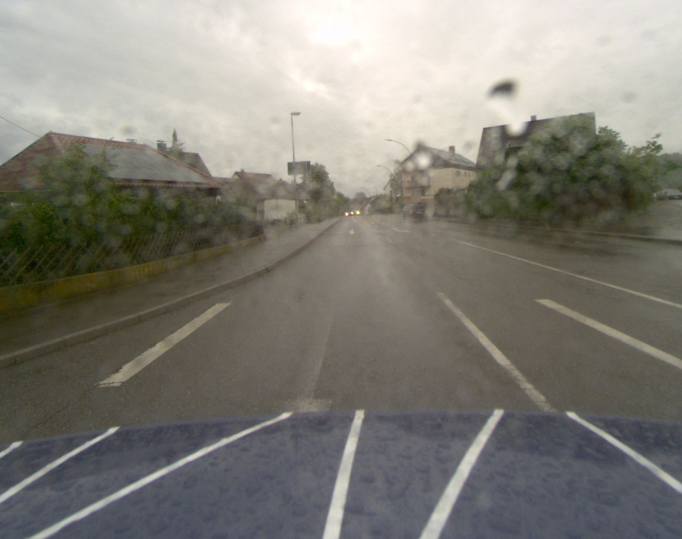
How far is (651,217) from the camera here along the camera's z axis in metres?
18.9

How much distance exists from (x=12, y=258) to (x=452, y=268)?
845cm

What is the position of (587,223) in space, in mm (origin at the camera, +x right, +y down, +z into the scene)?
(12241, -2274, 19572)

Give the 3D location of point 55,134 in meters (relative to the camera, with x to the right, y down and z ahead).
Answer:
(-12.35, -5.91, 17.80)

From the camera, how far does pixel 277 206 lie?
36663 millimetres

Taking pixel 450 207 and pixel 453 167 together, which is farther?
pixel 453 167

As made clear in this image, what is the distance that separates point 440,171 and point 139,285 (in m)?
63.0

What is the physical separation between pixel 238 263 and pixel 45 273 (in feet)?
16.3

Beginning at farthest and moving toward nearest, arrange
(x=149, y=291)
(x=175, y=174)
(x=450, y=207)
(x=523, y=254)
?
(x=450, y=207) → (x=175, y=174) → (x=523, y=254) → (x=149, y=291)

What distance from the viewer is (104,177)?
11734 millimetres

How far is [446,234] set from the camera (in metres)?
19.6

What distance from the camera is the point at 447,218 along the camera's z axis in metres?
34.1

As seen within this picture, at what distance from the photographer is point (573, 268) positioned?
9284 mm

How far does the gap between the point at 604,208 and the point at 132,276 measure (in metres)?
20.9

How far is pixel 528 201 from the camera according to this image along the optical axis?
22552 mm

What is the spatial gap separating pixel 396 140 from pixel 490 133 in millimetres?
14327

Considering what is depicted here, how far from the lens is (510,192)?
80.1 ft

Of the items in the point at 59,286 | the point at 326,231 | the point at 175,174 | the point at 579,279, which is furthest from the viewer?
the point at 326,231

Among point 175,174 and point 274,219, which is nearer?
point 175,174

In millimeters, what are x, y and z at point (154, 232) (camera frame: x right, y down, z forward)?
(-4373, -913, 9929)

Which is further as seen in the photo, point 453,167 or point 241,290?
point 453,167

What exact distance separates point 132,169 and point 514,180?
20311 mm

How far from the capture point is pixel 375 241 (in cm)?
1819
